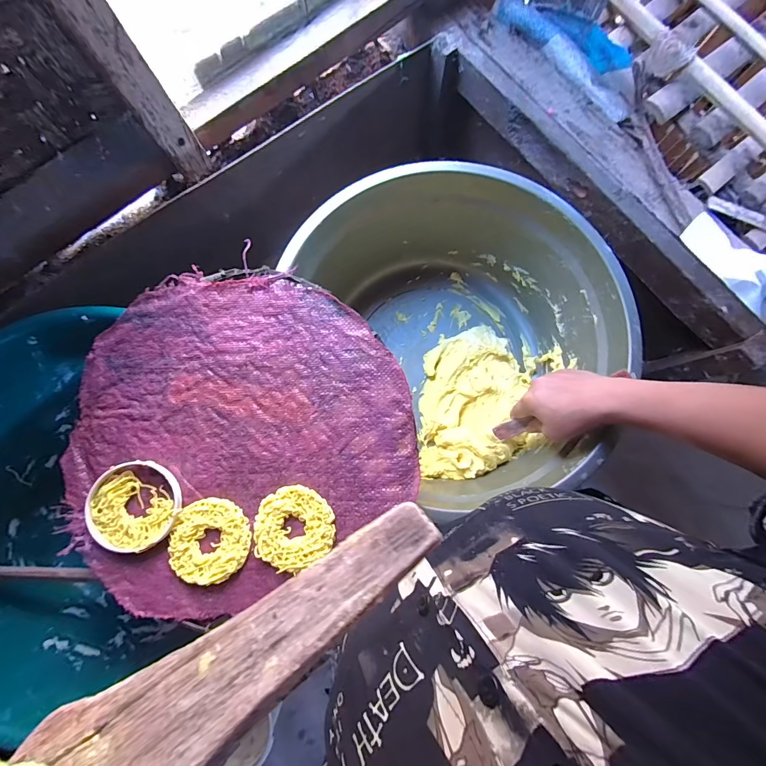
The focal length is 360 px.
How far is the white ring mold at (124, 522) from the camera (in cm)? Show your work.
Edge pixels: (84, 507), (182, 507)
True size ≈ 9.9 cm
Apparent size = 182 - 84 = 98 px
Depth = focal length × true size / apparent size = 360 × 9.9 / 98 = 36.4 cm
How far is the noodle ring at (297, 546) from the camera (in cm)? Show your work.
Edge pixels: (294, 485), (294, 575)
True size ≈ 8.9 cm
Apparent size = 575 - 485 = 90 px
Depth = focal length × true size / apparent size = 360 × 8.9 / 90 = 35.6 cm
